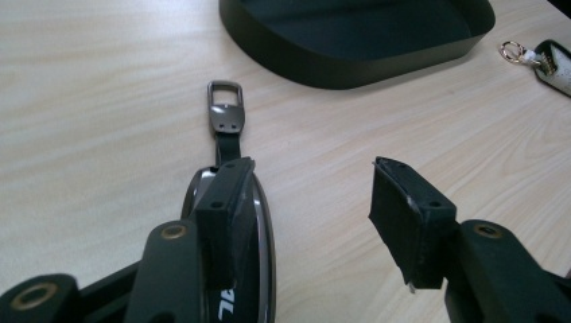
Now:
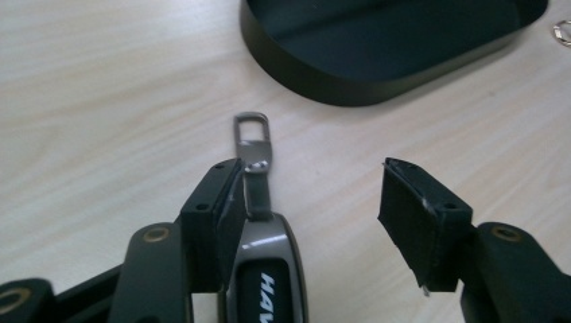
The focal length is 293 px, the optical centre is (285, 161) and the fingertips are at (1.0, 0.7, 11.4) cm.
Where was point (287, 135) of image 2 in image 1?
[260, 106]
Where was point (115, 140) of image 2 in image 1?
[79, 93]
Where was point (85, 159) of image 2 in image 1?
[43, 107]
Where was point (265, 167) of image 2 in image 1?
[237, 129]
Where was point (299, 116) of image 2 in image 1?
[273, 91]
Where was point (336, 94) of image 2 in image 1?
[309, 73]
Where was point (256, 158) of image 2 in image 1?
[228, 122]
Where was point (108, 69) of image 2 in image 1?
[79, 29]
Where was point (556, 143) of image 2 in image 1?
[508, 138]
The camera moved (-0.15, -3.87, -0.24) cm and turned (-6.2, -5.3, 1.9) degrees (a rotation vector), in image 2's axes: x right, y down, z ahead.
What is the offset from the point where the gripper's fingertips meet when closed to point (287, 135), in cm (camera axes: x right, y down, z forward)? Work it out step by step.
Same point in image 1: (260, 106)
Lens distortion: small
Without the rotation = (260, 106) rotated by (6.2, 5.3, -1.9) degrees = (284, 73)
Disparity in y = 73 - 135 = -62 px
Pixels from centre = 73 - 161 = -88 px
Depth = (focal length · move down - pixels from centre · move ahead) / disparity = (293 · (-3.87) - (-88) · (-0.24)) / (-62) = (-1133.91 - 21.12) / (-62) = -1155.03 / (-62) = 18.6 cm
Right of the camera = (x - centre x) · depth / focal length = (287 - 285) · 18.6 / 293 = 0.1 cm
Down from the camera = (y - centre y) · depth / focal length = (135 - 161) · 18.6 / 293 = -1.7 cm
From the fingertips = (right, down, depth) - fingertips = (0.1, -1.7, 18.6) - (1.0, 0.7, 11.4) = (-0.9, -2.4, 7.2) cm
Between the fingers? no
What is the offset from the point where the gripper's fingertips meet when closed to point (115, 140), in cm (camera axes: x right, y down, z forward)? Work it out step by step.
Same point in image 1: (79, 93)
Lens distortion: small
Without the rotation = (79, 93) rotated by (6.2, 5.3, -1.9) degrees = (109, 70)
Disparity in y = 70 - 140 = -70 px
Pixels from centre = 70 - 161 = -91 px
Depth = (focal length · move down - pixels from centre · move ahead) / disparity = (293 · (-3.87) - (-91) · (-0.24)) / (-70) = (-1133.91 - 21.84) / (-70) = -1155.75 / (-70) = 16.5 cm
Right of the camera = (x - centre x) · depth / focal length = (115 - 285) · 16.5 / 293 = -9.6 cm
Down from the camera = (y - centre y) · depth / focal length = (140 - 161) · 16.5 / 293 = -1.2 cm
From the fingertips = (right, down, depth) - fingertips = (-9.6, -1.2, 16.5) - (1.0, 0.7, 11.4) = (-10.6, -1.9, 5.1) cm
Between the fingers? no
